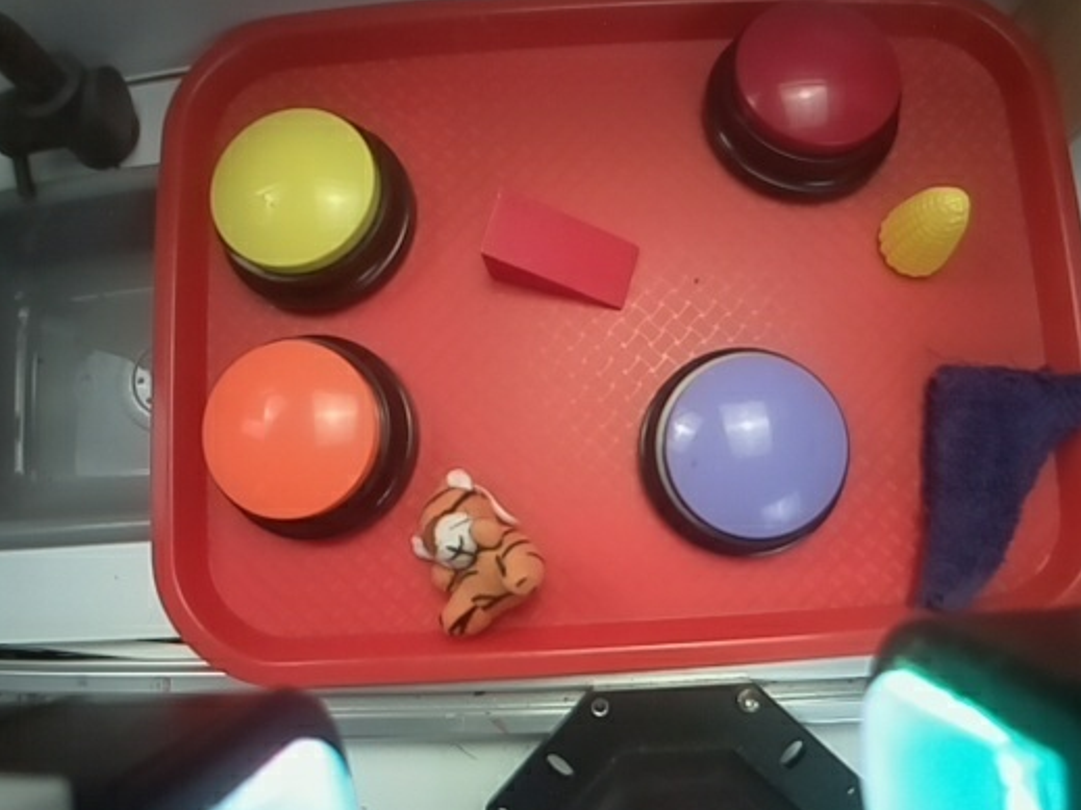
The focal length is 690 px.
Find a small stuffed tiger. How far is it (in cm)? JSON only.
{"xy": [478, 557], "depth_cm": 26.8}
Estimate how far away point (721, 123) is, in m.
0.294
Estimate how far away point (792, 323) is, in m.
0.300
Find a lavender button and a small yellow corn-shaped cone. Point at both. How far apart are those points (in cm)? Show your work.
Lavender button: pixel (750, 446), depth ≈ 26.6 cm
Small yellow corn-shaped cone: pixel (923, 230), depth ≈ 27.6 cm
Gap across the image ≈ 11.7 cm
Depth gap = 27.6 - 26.6 = 1.0 cm
Straight-line distance = √(gap across the image² + depth gap²) = √(11.7² + 1.0²) = 11.7 cm
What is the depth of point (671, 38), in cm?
31.0
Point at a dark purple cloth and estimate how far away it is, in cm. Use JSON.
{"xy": [992, 477], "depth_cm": 28.6}
